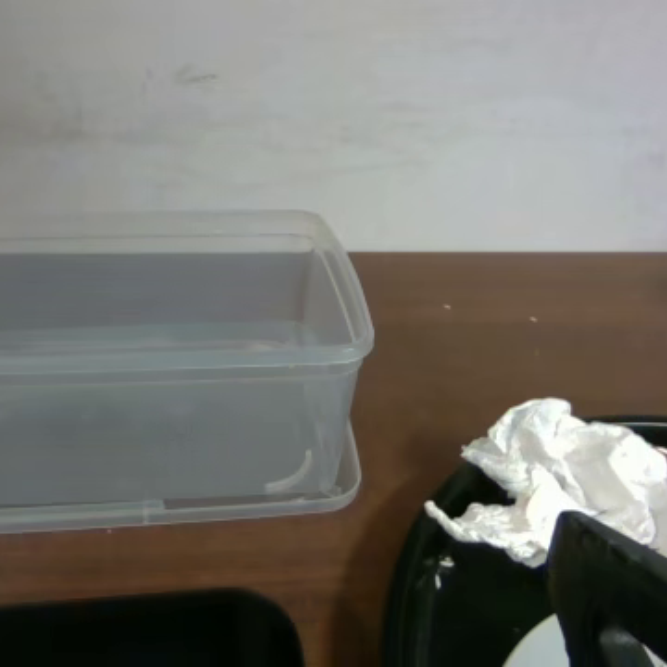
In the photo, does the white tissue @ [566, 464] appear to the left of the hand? no
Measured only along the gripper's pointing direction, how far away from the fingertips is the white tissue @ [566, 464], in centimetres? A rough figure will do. 17 centimetres
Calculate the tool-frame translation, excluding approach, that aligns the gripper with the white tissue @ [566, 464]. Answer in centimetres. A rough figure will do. 15 centimetres right; 12 centimetres down
